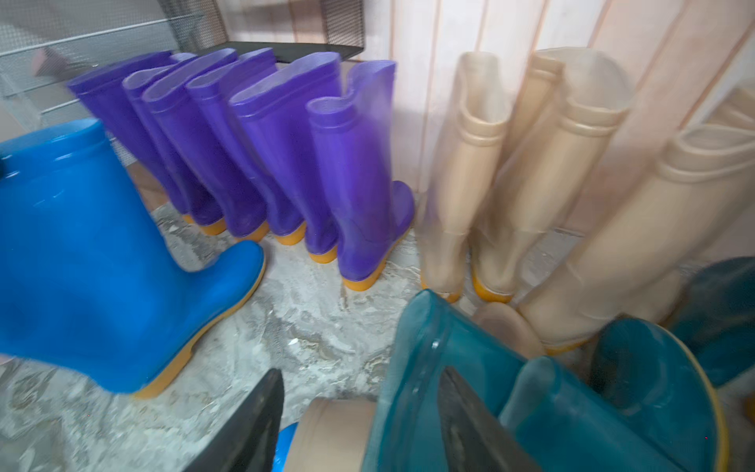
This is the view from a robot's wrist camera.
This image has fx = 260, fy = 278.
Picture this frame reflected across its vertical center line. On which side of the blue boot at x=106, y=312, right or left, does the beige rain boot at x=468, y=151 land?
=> left
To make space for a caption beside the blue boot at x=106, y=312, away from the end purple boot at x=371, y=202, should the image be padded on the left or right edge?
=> left
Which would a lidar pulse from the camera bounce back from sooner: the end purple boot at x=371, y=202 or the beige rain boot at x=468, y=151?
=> the beige rain boot
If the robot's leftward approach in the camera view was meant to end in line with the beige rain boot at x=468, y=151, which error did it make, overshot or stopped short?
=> overshot
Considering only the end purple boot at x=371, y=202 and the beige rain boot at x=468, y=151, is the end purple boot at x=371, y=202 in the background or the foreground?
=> the background
